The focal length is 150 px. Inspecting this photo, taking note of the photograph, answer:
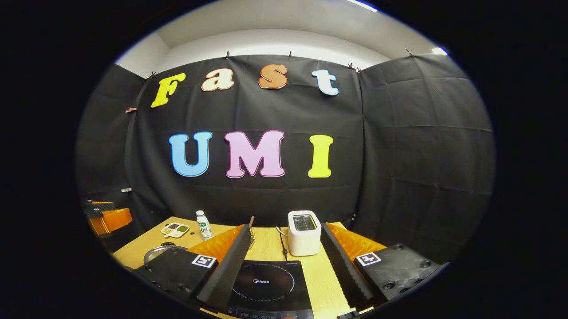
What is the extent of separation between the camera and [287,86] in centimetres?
89.7

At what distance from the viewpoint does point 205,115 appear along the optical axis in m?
0.802

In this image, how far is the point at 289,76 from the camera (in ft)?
2.945

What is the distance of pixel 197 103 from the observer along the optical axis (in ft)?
2.543

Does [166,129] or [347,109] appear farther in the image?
[347,109]

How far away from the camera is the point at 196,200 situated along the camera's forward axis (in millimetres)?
812

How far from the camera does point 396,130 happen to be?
748 mm

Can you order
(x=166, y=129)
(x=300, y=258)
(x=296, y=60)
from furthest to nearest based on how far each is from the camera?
(x=296, y=60) > (x=166, y=129) > (x=300, y=258)

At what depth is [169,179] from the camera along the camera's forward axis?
0.733m

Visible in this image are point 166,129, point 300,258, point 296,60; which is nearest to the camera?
point 300,258

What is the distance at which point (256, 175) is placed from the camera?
2.914ft

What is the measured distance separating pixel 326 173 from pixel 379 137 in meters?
0.523

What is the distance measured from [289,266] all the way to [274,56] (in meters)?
1.518

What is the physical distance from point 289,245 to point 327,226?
529mm

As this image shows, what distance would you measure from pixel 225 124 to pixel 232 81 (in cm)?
38.4

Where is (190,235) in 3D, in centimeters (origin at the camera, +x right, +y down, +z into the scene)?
(-53.9, 47.1, 57.4)

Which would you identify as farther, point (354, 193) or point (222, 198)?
point (354, 193)

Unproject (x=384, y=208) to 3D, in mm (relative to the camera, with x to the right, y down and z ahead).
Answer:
(697, 363, 767)

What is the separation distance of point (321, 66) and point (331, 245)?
54.49 inches

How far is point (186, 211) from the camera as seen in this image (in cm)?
78.1

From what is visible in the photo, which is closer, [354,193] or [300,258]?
[300,258]

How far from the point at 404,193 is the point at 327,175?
57.5 centimetres

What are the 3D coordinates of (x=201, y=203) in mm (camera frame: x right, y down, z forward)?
(-572, 317, 826)
